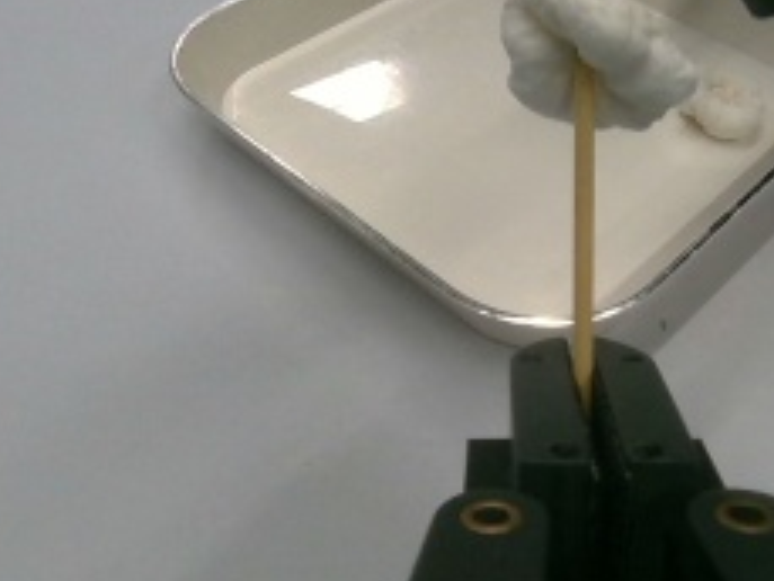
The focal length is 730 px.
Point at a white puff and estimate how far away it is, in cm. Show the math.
Pixel: (566, 15)
Endpoints: (509, 0), (661, 113)
Apparent span = √((661 − 509)² + (113 − 0)²) = 189 px
Actual span ≈ 2.5 cm
Distance = focal length × actual span / apparent span = 730 × 2.5 / 189 = 9.7 cm
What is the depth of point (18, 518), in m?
0.14
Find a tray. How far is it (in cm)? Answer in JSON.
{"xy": [343, 65], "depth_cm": 21.8}
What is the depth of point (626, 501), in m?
0.07
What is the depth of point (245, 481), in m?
0.14
